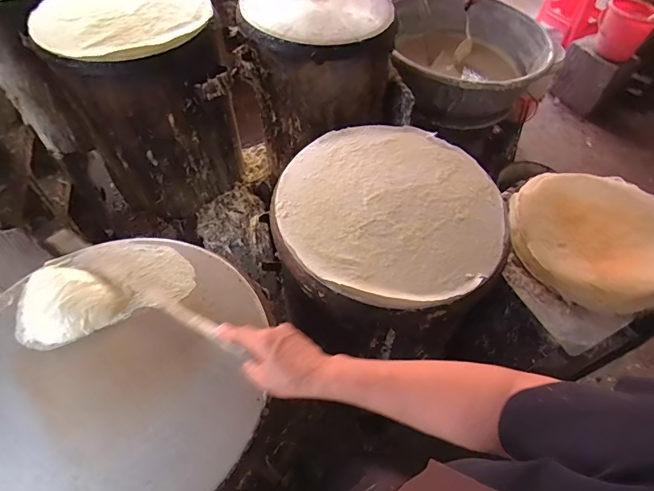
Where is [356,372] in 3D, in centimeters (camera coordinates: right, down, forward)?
(3.2, 13.4, 43.2)

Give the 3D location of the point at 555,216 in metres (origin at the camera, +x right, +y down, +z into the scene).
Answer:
(0.516, -0.066, 0.884)

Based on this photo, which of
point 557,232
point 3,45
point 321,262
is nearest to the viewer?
point 321,262

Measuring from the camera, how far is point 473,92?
3.811 ft

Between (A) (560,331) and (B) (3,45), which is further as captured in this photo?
(B) (3,45)

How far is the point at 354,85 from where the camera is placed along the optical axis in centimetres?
103.2

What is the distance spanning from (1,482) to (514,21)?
5.758 ft

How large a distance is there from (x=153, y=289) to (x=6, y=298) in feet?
0.60

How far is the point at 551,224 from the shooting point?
0.87 meters

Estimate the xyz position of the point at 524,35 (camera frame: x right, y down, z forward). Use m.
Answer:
(0.715, -0.759, 1.425)

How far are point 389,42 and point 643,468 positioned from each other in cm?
98.9

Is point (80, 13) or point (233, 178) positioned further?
point (233, 178)

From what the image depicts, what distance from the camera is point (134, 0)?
984 mm

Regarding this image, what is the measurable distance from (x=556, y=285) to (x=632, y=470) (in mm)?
665

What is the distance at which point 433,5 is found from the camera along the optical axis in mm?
1413

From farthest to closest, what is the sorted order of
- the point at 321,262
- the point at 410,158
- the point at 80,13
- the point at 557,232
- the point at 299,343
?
the point at 80,13
the point at 557,232
the point at 410,158
the point at 321,262
the point at 299,343

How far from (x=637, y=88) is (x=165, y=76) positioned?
7.640ft

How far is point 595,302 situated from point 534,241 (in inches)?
6.63

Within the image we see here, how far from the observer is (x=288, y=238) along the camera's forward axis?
62.3cm

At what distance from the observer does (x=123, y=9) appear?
0.96m

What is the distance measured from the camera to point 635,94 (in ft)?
6.86

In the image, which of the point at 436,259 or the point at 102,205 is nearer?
the point at 436,259

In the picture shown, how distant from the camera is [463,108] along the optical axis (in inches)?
48.64
